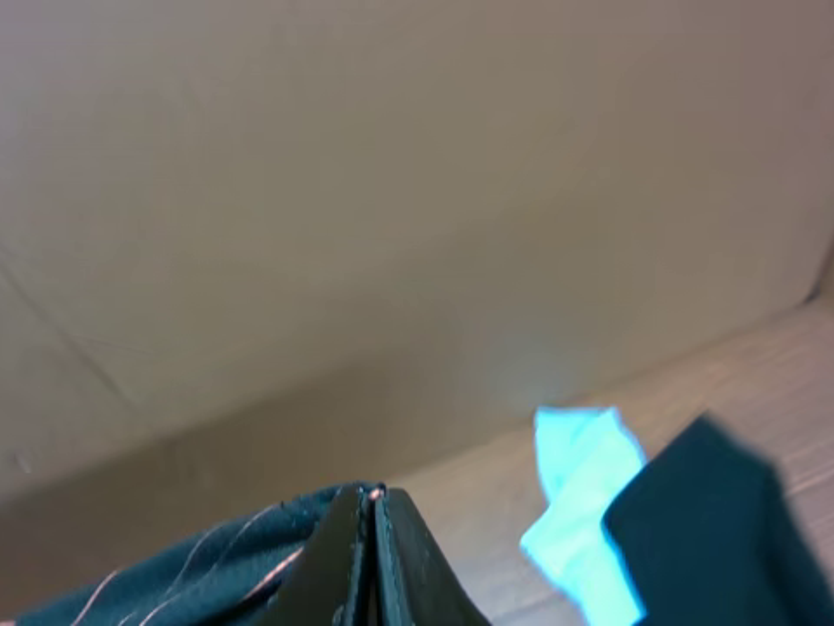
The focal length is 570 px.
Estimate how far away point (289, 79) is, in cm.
31.1
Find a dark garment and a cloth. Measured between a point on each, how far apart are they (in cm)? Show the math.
Dark garment: pixel (701, 527), depth ≈ 48.4 cm
Cloth: pixel (589, 451), depth ≈ 56.6 cm
Difference across the image ≈ 8.0 cm
Depth difference = 56.6 - 48.4 = 8.2 cm
Total distance = sqrt(difference across the image^2 + depth difference^2) = sqrt(8.0^2 + 8.2^2) = 11.5 cm
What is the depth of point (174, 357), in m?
0.417
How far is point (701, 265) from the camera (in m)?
0.528
